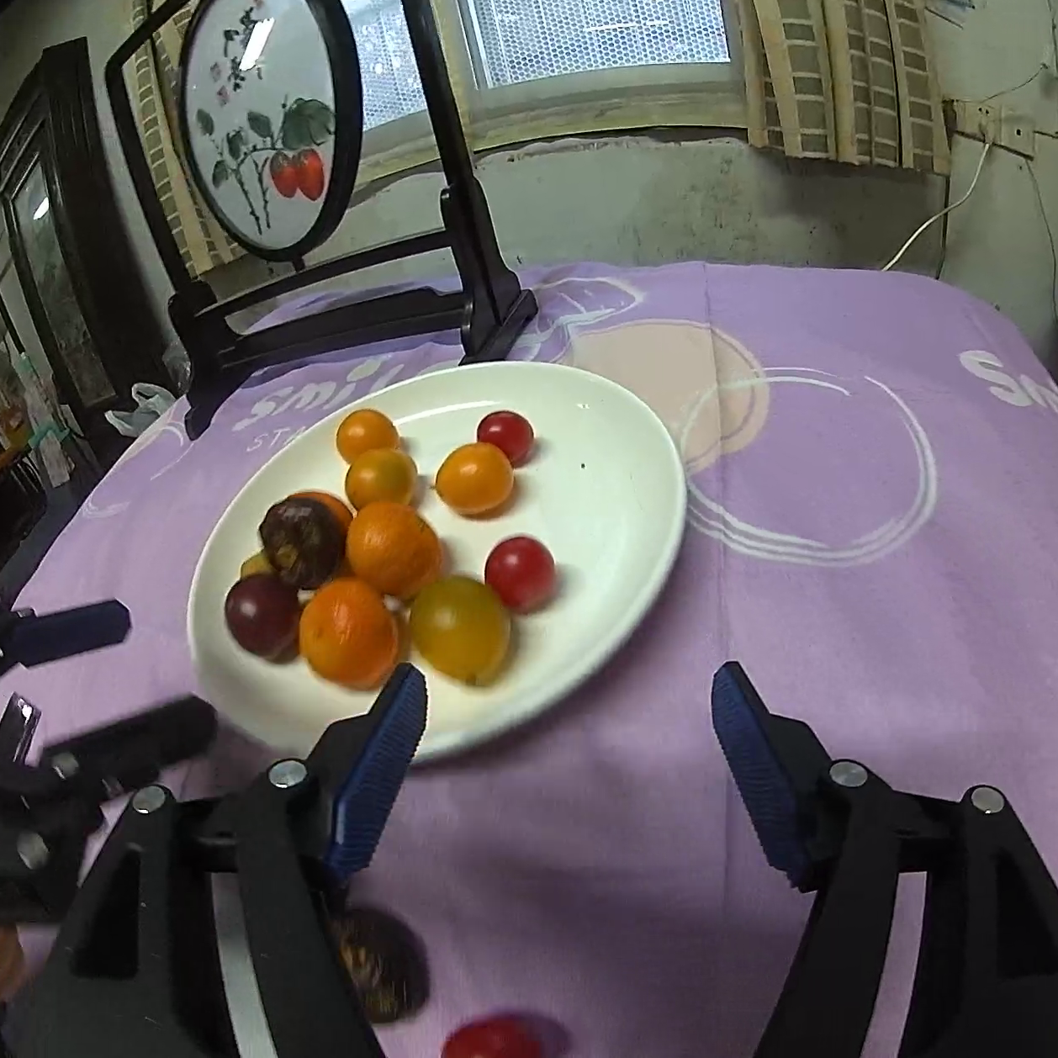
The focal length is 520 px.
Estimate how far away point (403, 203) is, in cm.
86.7
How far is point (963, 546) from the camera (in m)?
0.188
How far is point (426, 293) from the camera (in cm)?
37.7
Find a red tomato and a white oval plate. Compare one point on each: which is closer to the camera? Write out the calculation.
Red tomato: at (518, 569), depth ≈ 19.9 cm
White oval plate: at (602, 483), depth ≈ 26.0 cm
Depths: 19.9 < 26.0
Closer to the camera: red tomato
